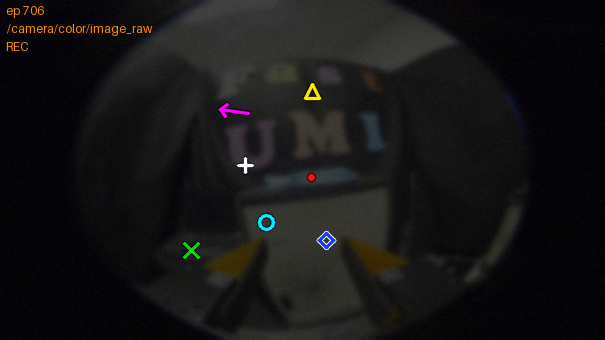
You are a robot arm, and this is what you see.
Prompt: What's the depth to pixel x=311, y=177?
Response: around 33.2 cm

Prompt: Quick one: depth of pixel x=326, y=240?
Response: around 33.0 cm

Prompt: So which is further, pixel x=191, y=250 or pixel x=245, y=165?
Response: pixel x=245, y=165

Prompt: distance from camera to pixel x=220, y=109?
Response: around 76.3 cm

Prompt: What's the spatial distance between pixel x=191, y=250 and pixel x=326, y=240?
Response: around 61.2 cm

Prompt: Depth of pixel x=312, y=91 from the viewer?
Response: around 89.0 cm

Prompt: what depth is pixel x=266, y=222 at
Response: around 30.7 cm

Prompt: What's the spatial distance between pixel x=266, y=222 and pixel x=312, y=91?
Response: around 96.4 cm

